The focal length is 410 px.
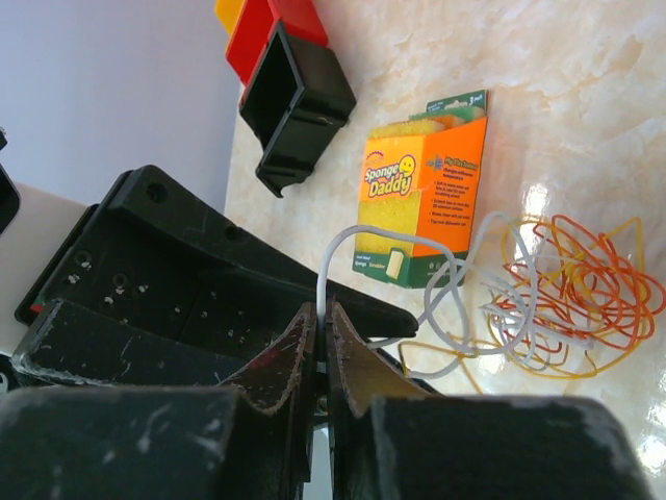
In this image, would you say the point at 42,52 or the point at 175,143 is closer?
the point at 42,52

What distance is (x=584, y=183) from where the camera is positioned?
26.5cm

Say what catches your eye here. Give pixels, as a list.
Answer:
- cables [567,296]
- white wire [322,286]

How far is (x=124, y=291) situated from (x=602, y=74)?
11.82 inches

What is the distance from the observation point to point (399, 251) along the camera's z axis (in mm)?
313

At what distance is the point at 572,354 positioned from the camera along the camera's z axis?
0.883ft

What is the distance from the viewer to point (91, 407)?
0.107ft

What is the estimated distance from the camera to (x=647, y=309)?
235mm

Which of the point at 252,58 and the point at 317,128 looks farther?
the point at 252,58

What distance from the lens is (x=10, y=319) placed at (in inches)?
5.15

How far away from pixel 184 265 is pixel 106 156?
70.7 centimetres

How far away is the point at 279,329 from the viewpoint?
20.1 centimetres

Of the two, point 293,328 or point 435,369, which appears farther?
point 435,369

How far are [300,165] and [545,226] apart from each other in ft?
1.054

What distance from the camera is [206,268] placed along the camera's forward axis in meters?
0.164

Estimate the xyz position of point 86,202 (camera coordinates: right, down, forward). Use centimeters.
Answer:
(-45.7, -9.5, 75.1)

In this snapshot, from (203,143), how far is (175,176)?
0.088 meters

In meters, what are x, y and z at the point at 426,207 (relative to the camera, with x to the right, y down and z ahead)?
(0.069, -0.034, 0.302)
